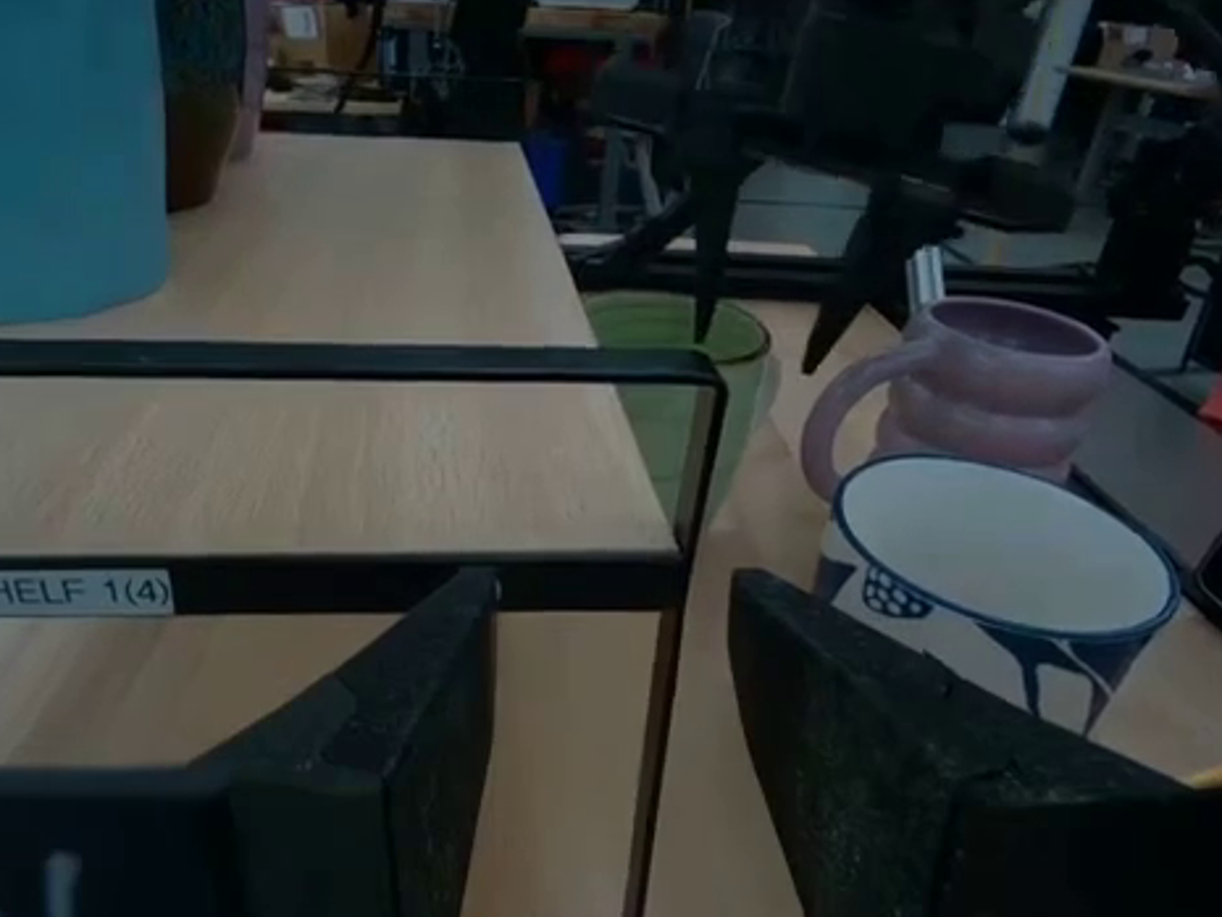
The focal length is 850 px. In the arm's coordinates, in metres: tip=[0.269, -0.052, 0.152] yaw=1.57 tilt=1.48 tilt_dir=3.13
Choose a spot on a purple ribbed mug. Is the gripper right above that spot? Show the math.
Purple ribbed mug: pixel (997, 371)
Spot straight below the gripper: (617, 694)
Error right in the image ≈ 0.182 m
Error up in the image ≈ 0.251 m
Image right, in the arm's axes = (cos(yaw), sin(yaw)) = (cos(1.57), sin(1.57)) = (0.001, 1.000)
Image up, in the arm's axes = (-sin(yaw), cos(yaw)) = (-1.000, 0.001)
Move = error right × image right + error up × image up = 0.182 × (0.001, 1.000) + 0.251 × (-1.000, 0.001) = (-0.251, 0.182) m
Goal = tip + move = (0.269, -0.052) + (-0.251, 0.182) = (0.018, 0.130) m
Length of the move = √((-0.251)² + 0.182²) = 0.310 m
Lined up (within 0.02 m)? 0.310 ≥ 0.02, so no
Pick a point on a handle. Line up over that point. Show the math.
Handle: pixel (897, 363)
Spot straight below the gripper: (617, 694)
Error right in the image ≈ 0.145 m
Error up in the image ≈ 0.265 m
Image right, in the arm's axes = (cos(yaw), sin(yaw)) = (cos(1.57), sin(1.57)) = (0.001, 1.000)
Image up, in the arm's axes = (-sin(yaw), cos(yaw)) = (-1.000, 0.001)
Move = error right × image right + error up × image up = 0.145 × (0.001, 1.000) + 0.265 × (-1.000, 0.001) = (-0.265, 0.145) m
Goal = tip + move = (0.269, -0.052) + (-0.265, 0.145) = (0.004, 0.093) m
Length of the move = √((-0.265)² + 0.145²) = 0.302 m
Lined up already (within 0.02 m)? 0.302 ≥ 0.02, so no
